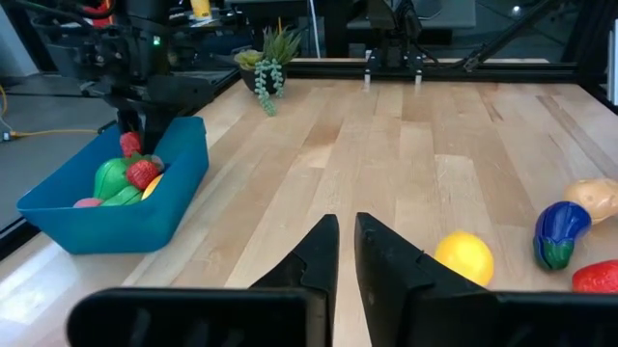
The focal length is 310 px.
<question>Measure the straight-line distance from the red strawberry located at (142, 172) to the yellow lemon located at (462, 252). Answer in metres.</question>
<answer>0.330 metres.</answer>
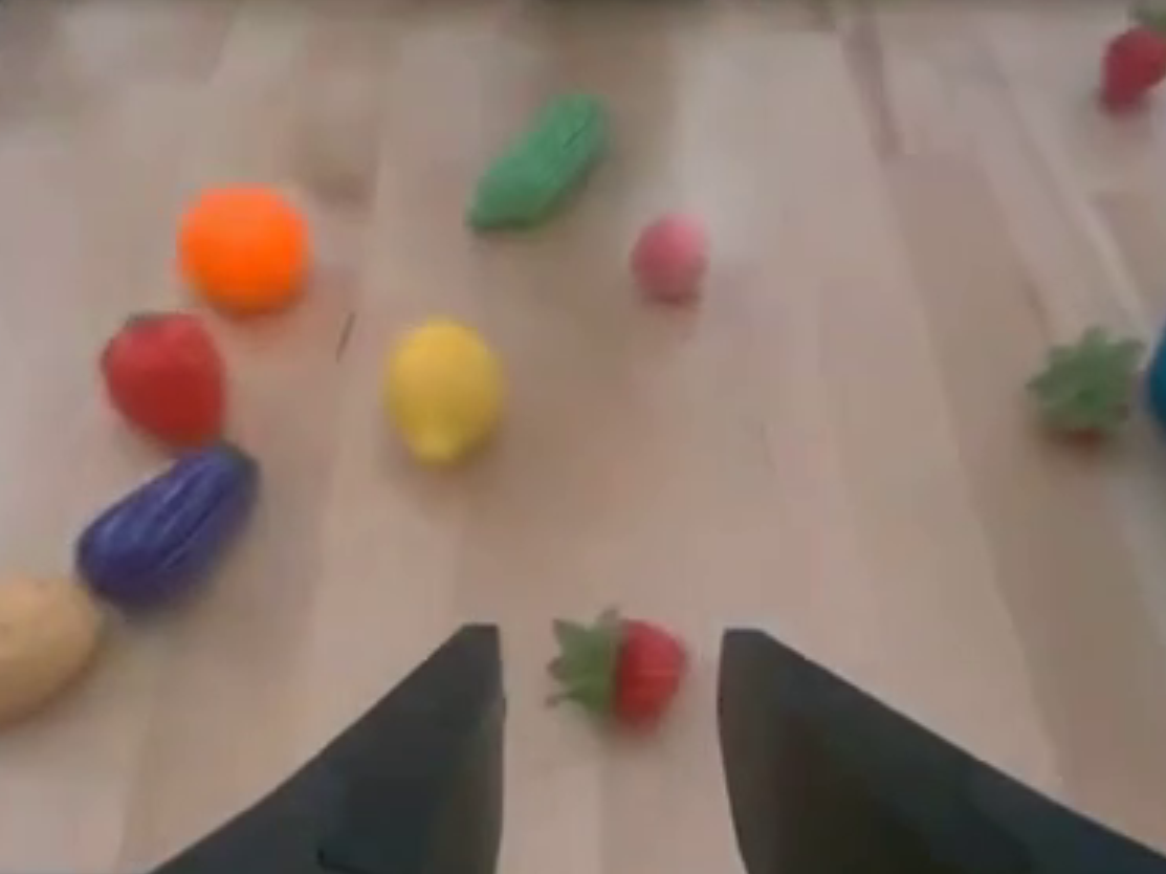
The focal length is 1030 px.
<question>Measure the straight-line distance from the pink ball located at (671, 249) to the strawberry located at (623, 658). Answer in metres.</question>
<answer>0.187 metres.</answer>
